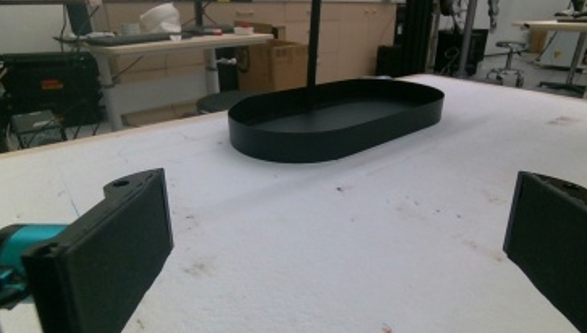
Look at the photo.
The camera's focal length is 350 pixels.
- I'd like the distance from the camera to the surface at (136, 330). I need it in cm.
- 16.2 centimeters
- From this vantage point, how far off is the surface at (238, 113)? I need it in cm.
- 40.4 centimeters
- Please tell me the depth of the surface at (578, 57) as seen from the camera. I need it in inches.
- 118.5 inches
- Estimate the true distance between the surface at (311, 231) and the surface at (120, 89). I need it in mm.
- 1752 millimeters
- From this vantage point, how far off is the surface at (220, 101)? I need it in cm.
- 131.5 centimeters
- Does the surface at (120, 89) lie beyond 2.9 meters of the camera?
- No
